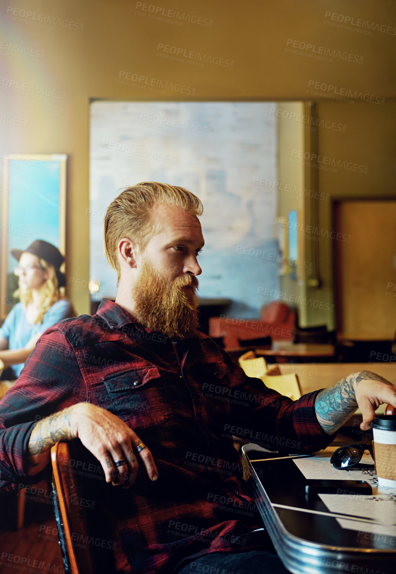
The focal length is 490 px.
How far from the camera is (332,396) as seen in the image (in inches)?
50.1

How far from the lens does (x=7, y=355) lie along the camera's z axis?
10.7ft

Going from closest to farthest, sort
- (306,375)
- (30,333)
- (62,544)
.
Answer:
(62,544), (306,375), (30,333)

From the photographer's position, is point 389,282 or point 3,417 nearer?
point 3,417

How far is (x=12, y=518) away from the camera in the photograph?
268 cm

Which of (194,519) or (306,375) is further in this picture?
(306,375)

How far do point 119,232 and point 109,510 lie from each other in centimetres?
76

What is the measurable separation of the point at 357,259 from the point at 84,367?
6084 millimetres

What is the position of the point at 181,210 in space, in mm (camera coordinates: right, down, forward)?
(-46, -221, 1418)

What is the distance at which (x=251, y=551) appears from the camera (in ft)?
3.54

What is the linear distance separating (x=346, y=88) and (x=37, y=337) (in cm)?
404

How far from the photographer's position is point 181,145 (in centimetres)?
891

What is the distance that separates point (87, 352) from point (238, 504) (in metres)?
0.55

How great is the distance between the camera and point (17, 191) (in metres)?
4.96

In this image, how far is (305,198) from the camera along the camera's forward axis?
6.56m

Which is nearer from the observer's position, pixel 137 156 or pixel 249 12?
pixel 249 12

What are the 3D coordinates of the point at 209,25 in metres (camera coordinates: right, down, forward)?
(0.11, -2.58, 4.84)

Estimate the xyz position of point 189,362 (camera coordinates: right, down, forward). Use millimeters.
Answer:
(-25, 210, 1364)

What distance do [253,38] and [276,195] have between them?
13.7 feet

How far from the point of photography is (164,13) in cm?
484

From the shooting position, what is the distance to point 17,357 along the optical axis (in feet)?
10.8

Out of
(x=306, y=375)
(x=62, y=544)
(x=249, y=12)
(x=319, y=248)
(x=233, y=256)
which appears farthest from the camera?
(x=233, y=256)

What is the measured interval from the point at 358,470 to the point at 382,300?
19.7ft
